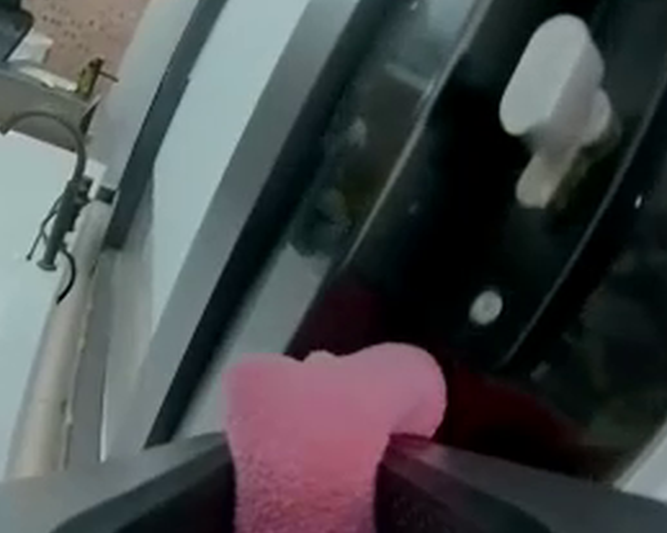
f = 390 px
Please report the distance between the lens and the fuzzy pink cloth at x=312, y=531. 66mm
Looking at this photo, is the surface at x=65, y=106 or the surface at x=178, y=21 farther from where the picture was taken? The surface at x=178, y=21
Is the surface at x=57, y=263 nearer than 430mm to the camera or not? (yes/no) No
